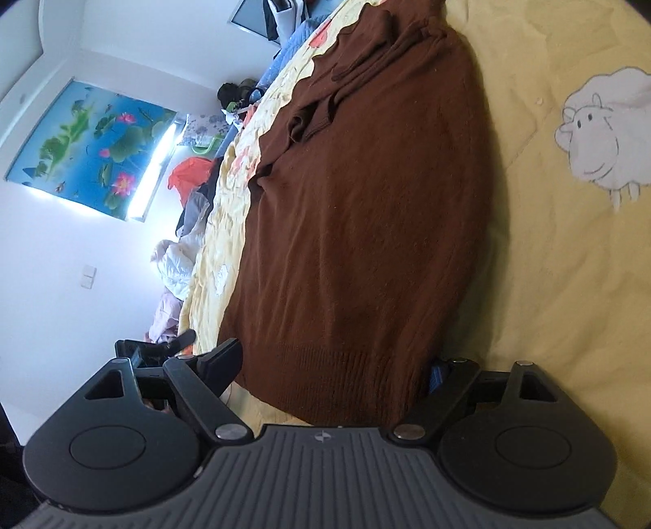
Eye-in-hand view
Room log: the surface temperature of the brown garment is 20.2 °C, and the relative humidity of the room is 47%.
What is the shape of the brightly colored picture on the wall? Rectangular.
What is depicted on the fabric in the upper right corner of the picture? It is a white cartoon sheep.
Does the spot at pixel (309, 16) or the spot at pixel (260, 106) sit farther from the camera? spot at pixel (309, 16)
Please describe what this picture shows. A brown knit garment lies on a yellow bed cover in front of a black gripper, with a colorful picture on the white wall and a pile of clothes in the background.
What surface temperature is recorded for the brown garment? 20.2 °C.
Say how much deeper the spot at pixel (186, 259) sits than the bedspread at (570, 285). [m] 0.827
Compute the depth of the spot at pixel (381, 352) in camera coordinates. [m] 0.138
